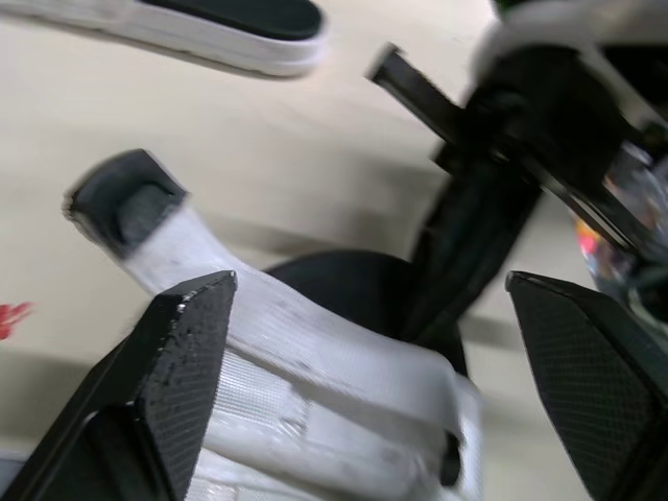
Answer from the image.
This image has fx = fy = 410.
quick check: the white strap at (313, 343) or pixel (184, 395) closer to cam? Tell me briefly.
Answer:
Pixel (184, 395) sits closer.
Please report the distance between the lens and pixel (95, 44). Tell me briefly.
Answer:
Pixel (95, 44) sits about 236 millimeters away.
Okay, pixel (349, 406) versus pixel (158, 445): which one's closer to the camera? Tell me briefly.
Answer:
The nearer one is pixel (158, 445).
Depth of pixel (290, 469) from the viewer? Tell me briefly.
Answer:
The camera is 108 millimeters from pixel (290, 469).
distance camera pixel (616, 457)
Tell me briefly.
Answer:
The depth is 63 millimeters.
I'm wondering how far pixel (467, 98) is from the white strap at (313, 343). Tell me briefly.
Answer:
It's about 109 millimeters.
Please tell me the depth of pixel (467, 98) as seen from the camera. Tell me briefly.
Answer:
Somewhere near 157 millimeters.
